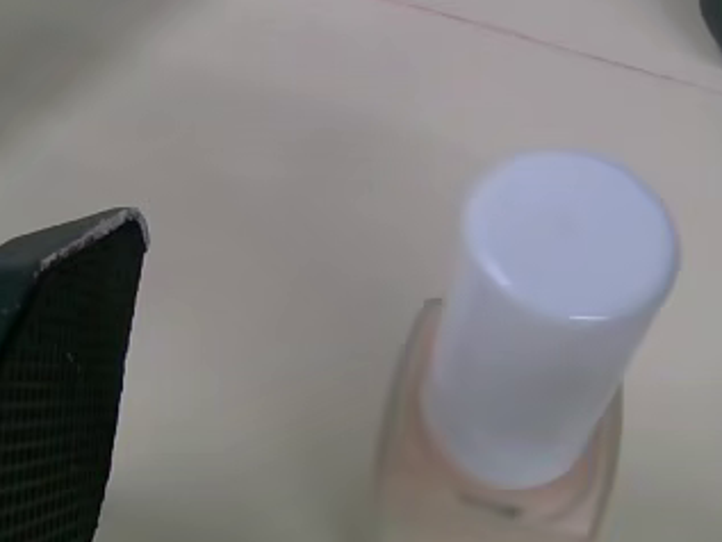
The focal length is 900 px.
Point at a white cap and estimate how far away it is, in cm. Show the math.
Pixel: (568, 242)
Opposite edges: (457, 274), (627, 363)
Size in the image = √((627 - 457)² + (363 - 274)²) = 192 px
Real size ≈ 2.0 cm
Depth = focal length · real size / size in the image = 900 · 2.0 / 192 = 9.4 cm
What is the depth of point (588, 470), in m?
0.119
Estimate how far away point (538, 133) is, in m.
0.247
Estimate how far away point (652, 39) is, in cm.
27.4
